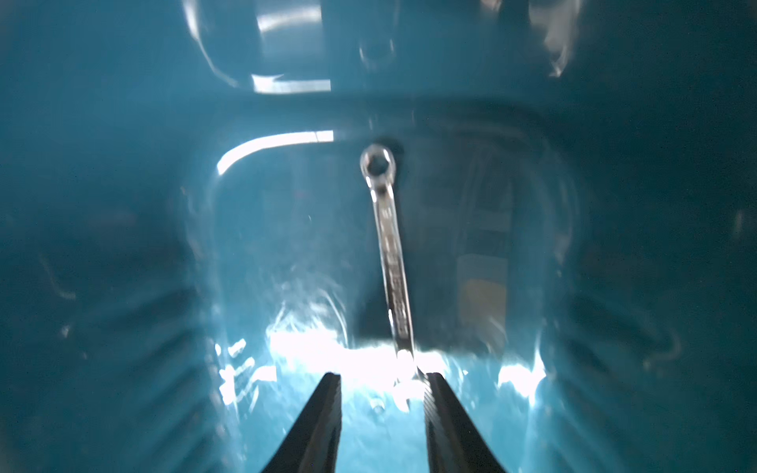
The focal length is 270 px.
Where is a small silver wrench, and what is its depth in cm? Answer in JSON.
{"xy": [377, 155], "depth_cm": 9.1}
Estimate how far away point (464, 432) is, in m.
0.066
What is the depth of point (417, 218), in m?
0.097
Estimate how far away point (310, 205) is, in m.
0.095
